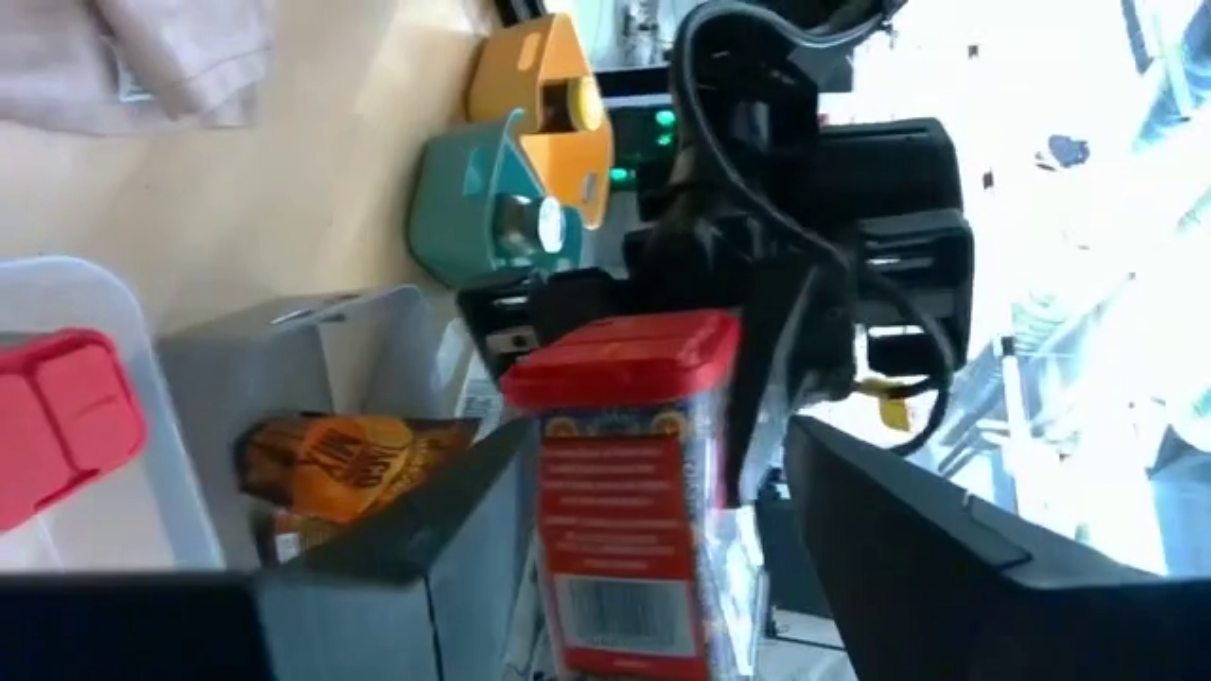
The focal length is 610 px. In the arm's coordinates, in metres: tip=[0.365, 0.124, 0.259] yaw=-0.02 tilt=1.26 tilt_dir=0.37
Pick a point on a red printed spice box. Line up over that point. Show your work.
Red printed spice box: at (615, 494)
Going straight down, the gripper lands at: (9, 404)
Gap right in the image ≈ 0.010 m
Gap up in the image ≈ -0.013 m
Image right, in the arm's axes = (cos(yaw), sin(yaw)) = (cos(-0.02), sin(-0.02)) = (1.000, -0.020)
Image up, in the arm's axes = (-sin(yaw), cos(yaw)) = (0.020, 1.000)
Move = gap right × image right + gap up × image up = 0.010 × (1.000, -0.020) + (-0.013) × (0.020, 1.000) = (0.010, -0.013) m
New position = tip + move = (0.365, 0.124) + (0.010, -0.013) = (0.375, 0.111) m
Distance to move = √(0.010² + (-0.013)²) = 0.016 m
Lined up to begin with (within 0.02 m)? 0.016 < 0.02, so yes
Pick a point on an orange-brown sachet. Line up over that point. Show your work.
Orange-brown sachet: at (341, 464)
Going straight down, the gripper lands at: (9, 404)
Gap right in the image ≈ 0.163 m
Gap up in the image ≈ -0.048 m
Image right, in the arm's axes = (cos(yaw), sin(yaw)) = (cos(-0.02), sin(-0.02)) = (1.000, -0.020)
Image up, in the arm's axes = (-sin(yaw), cos(yaw)) = (0.020, 1.000)
Move = gap right × image right + gap up × image up = 0.163 × (1.000, -0.020) + (-0.048) × (0.020, 1.000) = (0.162, -0.051) m
New position = tip + move = (0.365, 0.124) + (0.162, -0.051) = (0.527, 0.073) m
Distance to move = √(0.162² + (-0.051)²) = 0.170 m
Lined up to begin with (within 0.02 m)? 0.170 ≥ 0.02, so no
